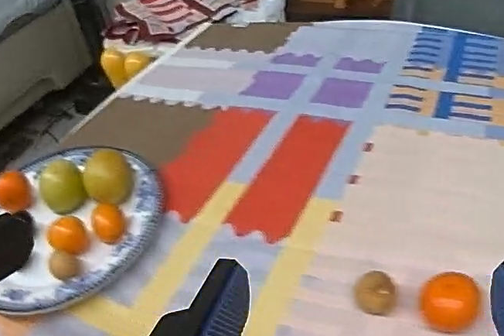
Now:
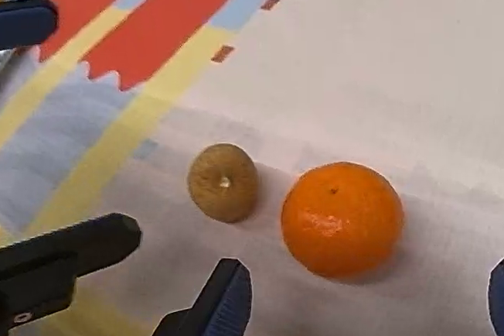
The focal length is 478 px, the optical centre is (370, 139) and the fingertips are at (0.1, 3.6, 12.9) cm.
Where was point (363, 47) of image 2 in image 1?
[425, 205]
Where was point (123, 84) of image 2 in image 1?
[268, 239]
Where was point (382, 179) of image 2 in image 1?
[471, 277]
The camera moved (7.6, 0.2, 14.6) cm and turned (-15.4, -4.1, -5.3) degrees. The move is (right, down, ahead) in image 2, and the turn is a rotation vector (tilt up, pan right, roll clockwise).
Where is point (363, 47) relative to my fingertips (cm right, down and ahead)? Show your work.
Match in image 1: (425, 205)
Lens distortion: small
With the camera's turn undone = (425, 205) rotated by (15.4, 4.1, 5.3) degrees = (460, 82)
Parallax in x = 460 − 363 = 97 px
Pixels from centre = 460 − 370 = 90 px
Depth = (focal length × move right − pixels from centre × move ahead) / parallax = (478 × 7.6 − 90 × 14.6) / 97 = (3632.8 − 1314) / 97 = 2318.8 / 97 = 23.9 cm
Right of the camera = (x − centre x) × depth / focal length = (363 − 370) × 23.9 / 478 = -0.3 cm
Down from the camera = (y − centre y) × depth / focal length = (47 − 139) × 23.9 / 478 = -4.6 cm
From the fingertips = (right, down, depth) − fingertips = (-0.3, -4.6, 23.9) − (0.1, 3.6, 12.9) = (-0.4, -8.2, 11.0) cm
Is that point where the fingertips would close? no
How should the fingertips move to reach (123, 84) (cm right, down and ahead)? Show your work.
Match in image 1: (268, 239)
Lens distortion: too large to triangulate
Depth ≈ 22.8 cm
Right of the camera ≈ -13.1 cm
Down from the camera ≈ -2.9 cm
From the fingertips = (right, down, depth) − fingertips = (-13.1, -2.9, 22.8) − (0.1, 3.6, 12.9) = (-13.2, -6.5, 9.9) cm
Is that point where the fingertips would close? no
